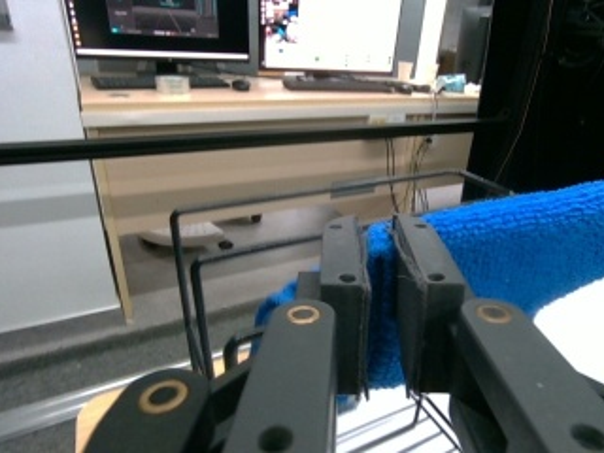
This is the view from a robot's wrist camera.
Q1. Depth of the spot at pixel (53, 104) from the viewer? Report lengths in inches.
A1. The camera is 43.0 in from the spot at pixel (53, 104).

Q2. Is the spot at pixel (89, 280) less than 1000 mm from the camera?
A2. no

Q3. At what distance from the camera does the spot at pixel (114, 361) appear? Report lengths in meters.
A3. I'd say 1.290 m.

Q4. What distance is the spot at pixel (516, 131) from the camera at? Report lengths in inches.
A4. That's 54.2 in.

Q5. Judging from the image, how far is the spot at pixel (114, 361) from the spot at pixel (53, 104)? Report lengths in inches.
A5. 29.7 in

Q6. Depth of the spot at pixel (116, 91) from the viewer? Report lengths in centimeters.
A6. The spot at pixel (116, 91) sits about 128.7 cm away.

